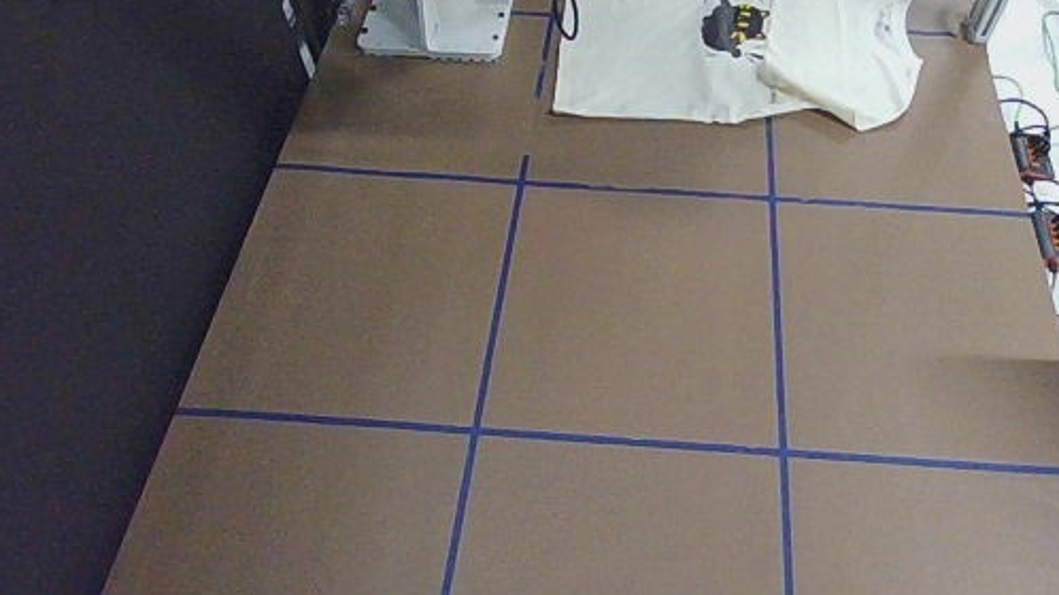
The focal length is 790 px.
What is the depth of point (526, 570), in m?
0.926
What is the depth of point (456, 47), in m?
1.414
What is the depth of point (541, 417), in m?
1.027
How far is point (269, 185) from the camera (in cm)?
124.7
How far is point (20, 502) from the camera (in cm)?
83.9
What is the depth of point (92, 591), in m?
0.926
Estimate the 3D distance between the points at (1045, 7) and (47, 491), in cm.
186.5
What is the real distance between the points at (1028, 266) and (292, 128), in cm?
119.0
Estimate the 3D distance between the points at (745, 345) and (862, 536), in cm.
27.8
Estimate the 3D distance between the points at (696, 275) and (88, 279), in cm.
77.0
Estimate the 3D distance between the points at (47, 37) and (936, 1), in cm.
139.5
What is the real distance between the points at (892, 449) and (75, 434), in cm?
98.9
